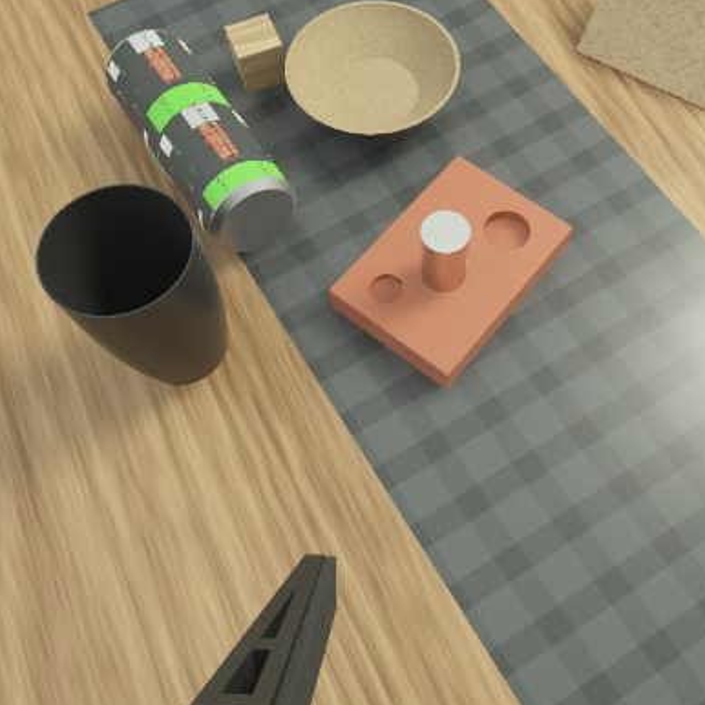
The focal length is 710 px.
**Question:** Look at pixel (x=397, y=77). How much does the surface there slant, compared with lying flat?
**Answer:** 0°.

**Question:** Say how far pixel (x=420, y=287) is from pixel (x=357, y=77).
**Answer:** 16 cm.

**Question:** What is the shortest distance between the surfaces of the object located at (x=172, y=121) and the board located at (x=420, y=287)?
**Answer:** 5 cm.

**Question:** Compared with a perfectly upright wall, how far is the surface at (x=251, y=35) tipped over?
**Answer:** 90°.

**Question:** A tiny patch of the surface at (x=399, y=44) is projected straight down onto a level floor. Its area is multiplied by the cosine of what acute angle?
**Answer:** 39°.

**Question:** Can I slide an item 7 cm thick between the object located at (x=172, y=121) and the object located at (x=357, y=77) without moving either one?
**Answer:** No.

